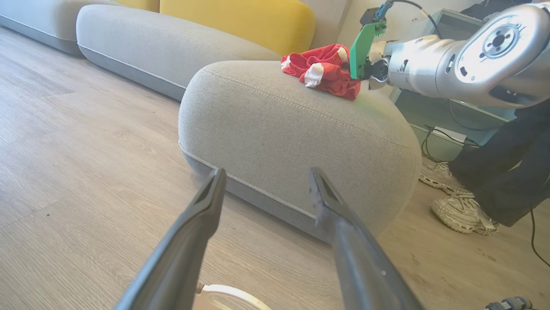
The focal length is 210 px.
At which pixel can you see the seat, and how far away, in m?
[279, 128], 0.438 m

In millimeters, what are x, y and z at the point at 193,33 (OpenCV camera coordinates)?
(-365, -534, 959)

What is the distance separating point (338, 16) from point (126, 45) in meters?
1.270

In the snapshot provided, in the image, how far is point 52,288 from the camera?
0.327 meters

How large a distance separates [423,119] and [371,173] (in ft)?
4.919

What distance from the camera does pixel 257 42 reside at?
131.4 cm

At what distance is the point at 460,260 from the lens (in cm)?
66.3

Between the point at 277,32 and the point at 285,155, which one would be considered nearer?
the point at 285,155

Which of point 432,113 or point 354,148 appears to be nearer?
point 354,148

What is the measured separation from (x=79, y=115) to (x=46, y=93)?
0.823ft

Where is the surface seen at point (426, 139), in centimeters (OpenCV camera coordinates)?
(112.2, -7.4, 150.8)

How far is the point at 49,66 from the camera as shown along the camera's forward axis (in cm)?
105.2

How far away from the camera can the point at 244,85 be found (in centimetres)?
45.7

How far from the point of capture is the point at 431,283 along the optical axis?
553 mm

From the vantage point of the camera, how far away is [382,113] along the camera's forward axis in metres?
0.450

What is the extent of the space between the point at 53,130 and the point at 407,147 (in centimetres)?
100.3

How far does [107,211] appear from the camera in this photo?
477mm

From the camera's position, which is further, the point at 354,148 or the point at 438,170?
the point at 438,170
